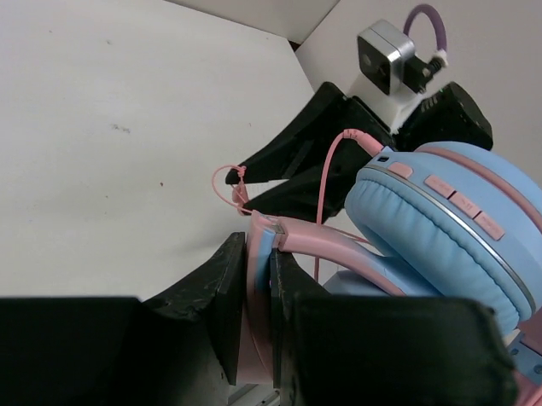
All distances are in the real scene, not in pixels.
Determine the distance from point (356, 255) to point (373, 122). Answer: ~17.4 cm.
Checking: how far is point (142, 234) from my camera right now? Answer: ~43.6 cm.
Is point (446, 271) less than 20 cm from the camera? Answer: Yes.
How far is point (356, 255) from where the picture was taken? Answer: ~11.9 cm.
What's the range from the camera to point (432, 147)? Answer: ~13.5 cm.
Which one's nearer, point (373, 122) or point (149, 106)? Answer: Point (373, 122).
